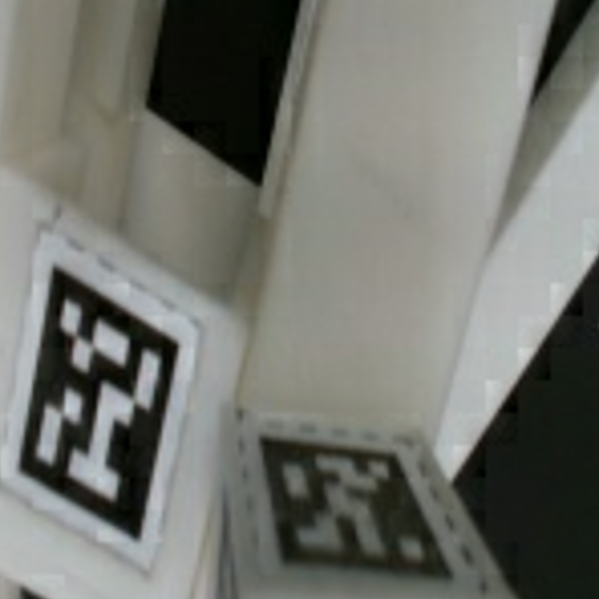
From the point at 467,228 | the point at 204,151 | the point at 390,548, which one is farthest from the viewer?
the point at 204,151

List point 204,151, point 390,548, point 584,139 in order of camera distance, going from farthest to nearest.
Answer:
point 204,151 > point 584,139 > point 390,548

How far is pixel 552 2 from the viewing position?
0.09 m

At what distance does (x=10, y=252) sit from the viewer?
9.3 cm

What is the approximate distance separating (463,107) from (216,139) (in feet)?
0.37

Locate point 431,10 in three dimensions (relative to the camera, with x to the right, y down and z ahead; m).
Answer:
(0.018, -0.022, 0.088)

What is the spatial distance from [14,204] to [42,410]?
18 mm

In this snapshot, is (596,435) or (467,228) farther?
(596,435)

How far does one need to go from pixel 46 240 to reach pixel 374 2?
0.164 ft

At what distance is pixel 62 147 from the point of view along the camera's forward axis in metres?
0.12

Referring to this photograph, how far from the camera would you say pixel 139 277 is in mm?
93

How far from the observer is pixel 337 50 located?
88 mm

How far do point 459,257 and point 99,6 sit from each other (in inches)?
3.85

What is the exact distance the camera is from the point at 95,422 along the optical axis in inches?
3.79

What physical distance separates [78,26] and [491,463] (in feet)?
0.47

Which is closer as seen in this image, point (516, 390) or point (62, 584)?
point (62, 584)

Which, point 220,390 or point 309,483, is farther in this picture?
point 220,390

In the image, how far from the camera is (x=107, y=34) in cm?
15.3

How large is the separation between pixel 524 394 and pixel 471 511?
0.03 m

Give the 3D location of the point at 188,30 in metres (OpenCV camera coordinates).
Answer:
(-0.032, -0.044, 0.188)

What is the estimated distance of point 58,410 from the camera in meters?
0.10

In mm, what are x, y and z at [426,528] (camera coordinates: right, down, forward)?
(15, 15, 73)

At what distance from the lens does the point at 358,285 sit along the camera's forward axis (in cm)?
9.2
